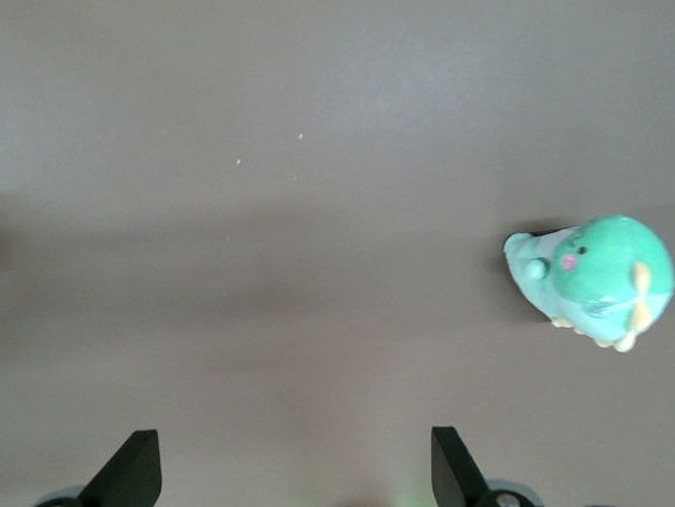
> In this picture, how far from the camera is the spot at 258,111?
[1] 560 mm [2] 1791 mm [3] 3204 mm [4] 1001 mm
1
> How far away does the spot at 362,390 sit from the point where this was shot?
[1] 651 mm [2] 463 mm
1
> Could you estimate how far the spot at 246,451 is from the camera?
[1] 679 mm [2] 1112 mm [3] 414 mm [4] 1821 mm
1
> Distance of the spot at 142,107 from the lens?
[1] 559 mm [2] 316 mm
1
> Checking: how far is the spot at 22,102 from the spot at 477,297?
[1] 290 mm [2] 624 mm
2
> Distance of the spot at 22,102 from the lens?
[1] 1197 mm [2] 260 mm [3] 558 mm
3
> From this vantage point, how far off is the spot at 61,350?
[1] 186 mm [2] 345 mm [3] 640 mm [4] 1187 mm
3
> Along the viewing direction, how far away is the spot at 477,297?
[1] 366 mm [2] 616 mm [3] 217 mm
2
